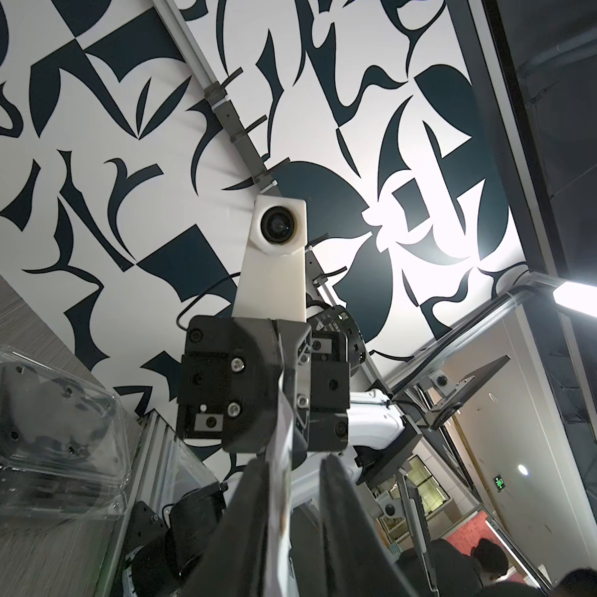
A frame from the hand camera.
Question: How far does the avocado box near [25, 414] sit to either side of the jaws in cm?
Answer: 25.9 left

Question: Along the direction of approach, how far does the avocado box near [25, 414] lie ahead of the tips in cm? Leave out the unit.
Answer: 17.7

